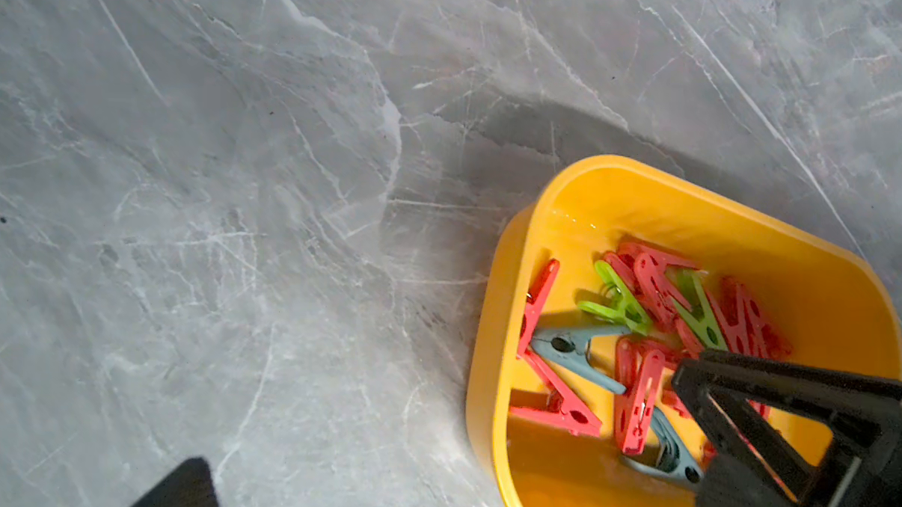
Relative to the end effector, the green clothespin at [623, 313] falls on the right.
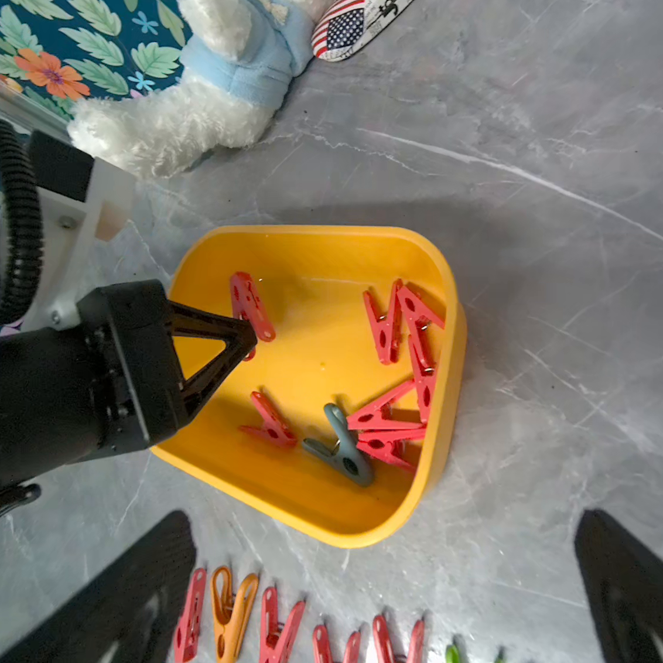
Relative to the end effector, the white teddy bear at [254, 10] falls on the left.
